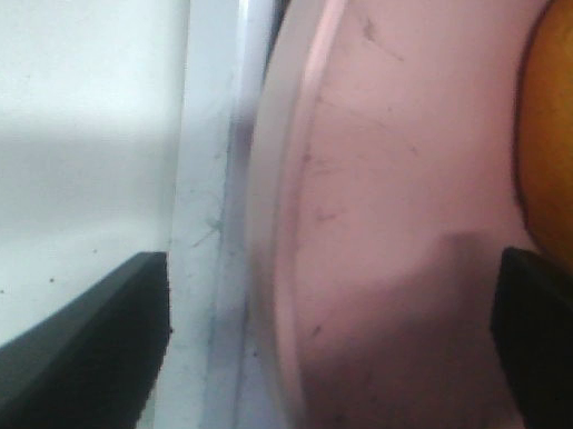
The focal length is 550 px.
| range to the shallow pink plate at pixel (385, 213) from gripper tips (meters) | 0.02 |
